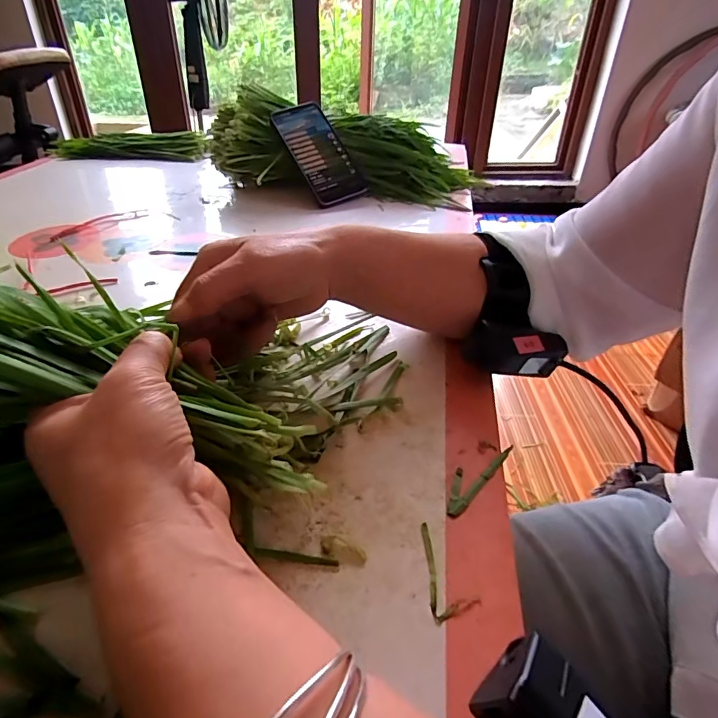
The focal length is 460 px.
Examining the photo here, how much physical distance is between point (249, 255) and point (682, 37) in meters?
2.48

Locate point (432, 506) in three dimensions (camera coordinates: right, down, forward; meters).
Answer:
(0.038, 0.078, 0.264)

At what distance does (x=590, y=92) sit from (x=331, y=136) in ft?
6.52

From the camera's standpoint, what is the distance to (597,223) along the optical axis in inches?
12.23

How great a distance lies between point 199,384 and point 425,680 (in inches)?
6.27

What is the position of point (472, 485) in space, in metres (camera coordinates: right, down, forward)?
(0.062, 0.069, 0.276)

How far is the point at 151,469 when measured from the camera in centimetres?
16.5

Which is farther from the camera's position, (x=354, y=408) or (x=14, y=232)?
(x=14, y=232)

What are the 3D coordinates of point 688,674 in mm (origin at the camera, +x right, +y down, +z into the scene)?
(171, 163, 279)

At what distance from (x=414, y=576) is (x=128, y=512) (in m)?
0.14

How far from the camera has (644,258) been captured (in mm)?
293

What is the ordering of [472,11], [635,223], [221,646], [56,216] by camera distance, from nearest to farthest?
[221,646], [635,223], [56,216], [472,11]

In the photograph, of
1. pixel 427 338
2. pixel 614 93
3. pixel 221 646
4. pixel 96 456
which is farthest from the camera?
pixel 614 93

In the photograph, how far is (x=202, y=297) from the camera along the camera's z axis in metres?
0.25

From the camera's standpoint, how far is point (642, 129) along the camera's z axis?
2071 millimetres

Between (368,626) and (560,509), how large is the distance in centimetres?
23.9

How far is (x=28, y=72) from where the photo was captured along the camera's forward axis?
154.6cm

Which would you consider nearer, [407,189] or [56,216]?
[407,189]

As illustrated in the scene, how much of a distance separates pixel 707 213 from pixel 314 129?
1.681 ft

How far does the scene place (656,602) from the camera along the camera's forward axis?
1.100ft

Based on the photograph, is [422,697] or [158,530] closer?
[158,530]

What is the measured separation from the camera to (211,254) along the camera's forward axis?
0.27 m

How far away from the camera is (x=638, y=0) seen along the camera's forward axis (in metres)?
1.79
